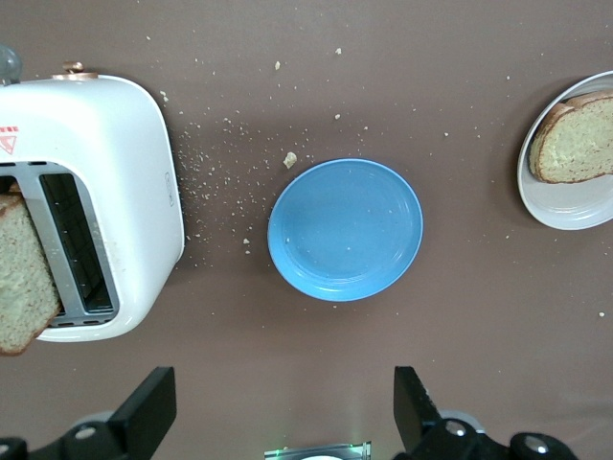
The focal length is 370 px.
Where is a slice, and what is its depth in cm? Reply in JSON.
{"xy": [571, 150], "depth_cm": 44.5}
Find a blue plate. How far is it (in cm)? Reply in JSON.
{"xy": [346, 225], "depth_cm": 48.5}
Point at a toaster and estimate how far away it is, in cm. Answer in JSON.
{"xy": [86, 146], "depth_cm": 27.1}
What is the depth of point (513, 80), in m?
0.432
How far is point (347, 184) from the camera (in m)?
0.459
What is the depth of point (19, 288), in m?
0.283
